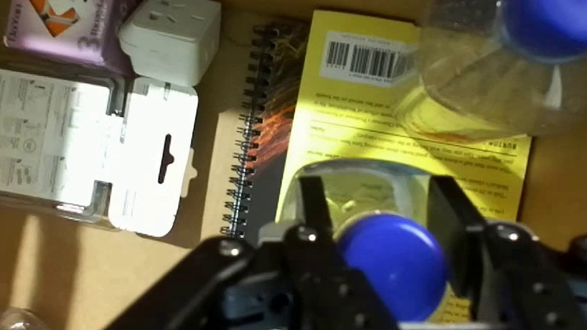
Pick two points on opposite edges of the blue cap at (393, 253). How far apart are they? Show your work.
Physical size ≈ 3.0 cm
Edges: (362, 218), (438, 305)
Size in the image = √((438 - 362)² + (305 - 218)²) = 116 px
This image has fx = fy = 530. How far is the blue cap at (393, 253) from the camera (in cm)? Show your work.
Distance from the camera = focal length · physical size / size in the image = 530 · 3.0 / 116 = 13.7 cm
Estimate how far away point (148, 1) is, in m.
0.320
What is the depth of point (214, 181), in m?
0.350
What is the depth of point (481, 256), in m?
0.132
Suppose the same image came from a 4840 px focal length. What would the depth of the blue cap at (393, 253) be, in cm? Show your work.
Distance from the camera = focal length · physical size / size in the image = 4840 · 3.0 / 116 = 125.2 cm
